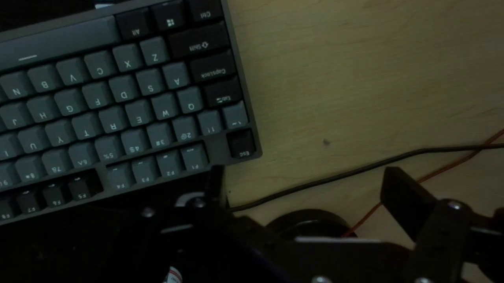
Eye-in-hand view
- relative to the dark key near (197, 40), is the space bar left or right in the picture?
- left
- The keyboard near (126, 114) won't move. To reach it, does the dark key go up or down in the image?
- down
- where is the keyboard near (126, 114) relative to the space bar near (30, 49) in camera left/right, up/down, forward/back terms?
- 57 mm right / 42 mm down / 16 mm forward
